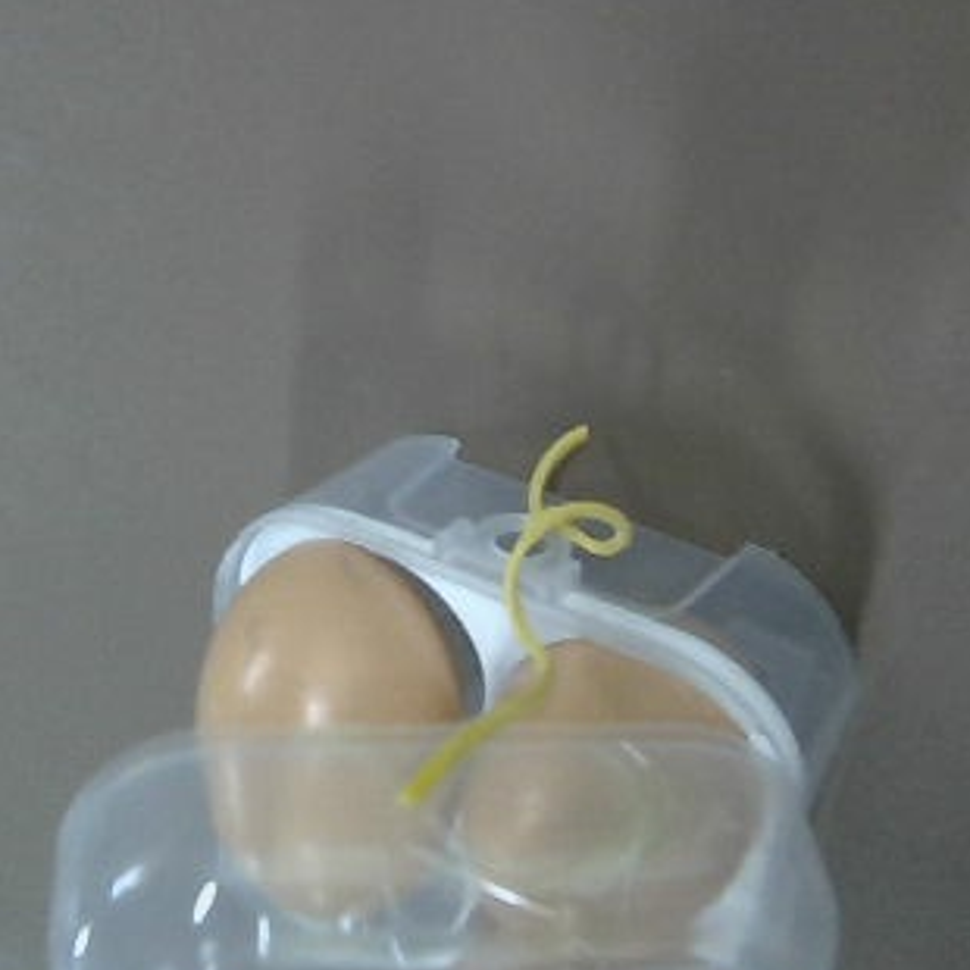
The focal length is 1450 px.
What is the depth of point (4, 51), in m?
0.280
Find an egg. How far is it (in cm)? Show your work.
Location: (326, 658)
Edge pixels: (281, 907), (366, 551)
Size in pixels = √((366 - 281)² + (907 - 551)²) = 366 px
Real size ≈ 5.5 cm
Distance from the camera = focal length · real size / size in pixels = 1450 · 5.5 / 366 = 21.8 cm
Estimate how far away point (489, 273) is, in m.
0.239
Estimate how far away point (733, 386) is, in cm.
22.2
